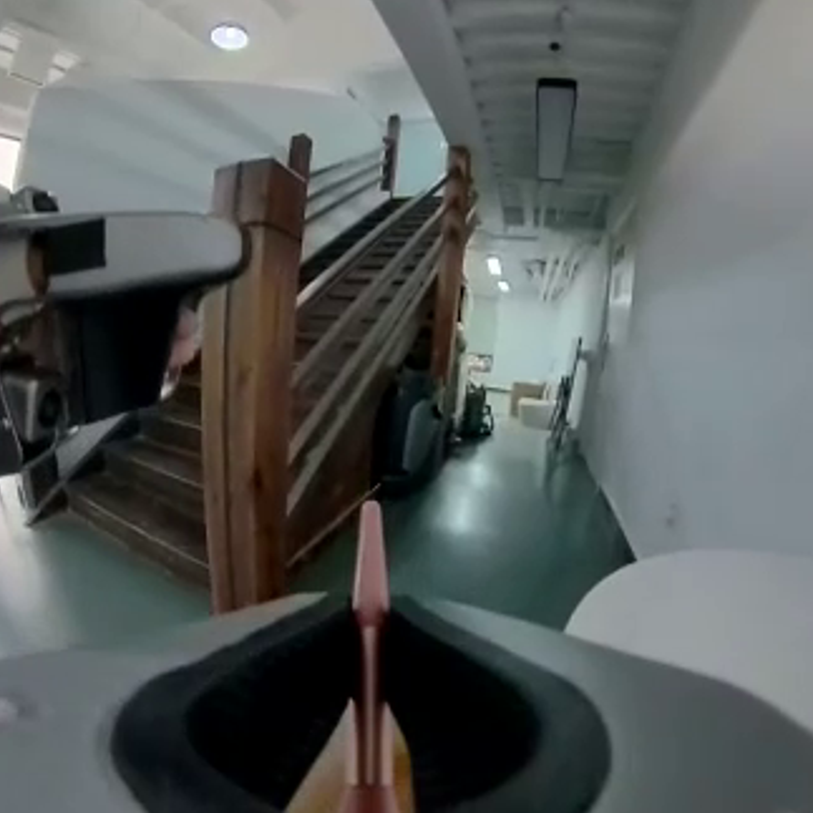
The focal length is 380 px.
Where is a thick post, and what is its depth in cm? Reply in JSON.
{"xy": [250, 318], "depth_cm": 79.4}
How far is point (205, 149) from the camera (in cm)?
224.2
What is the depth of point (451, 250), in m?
2.697
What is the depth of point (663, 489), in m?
1.394
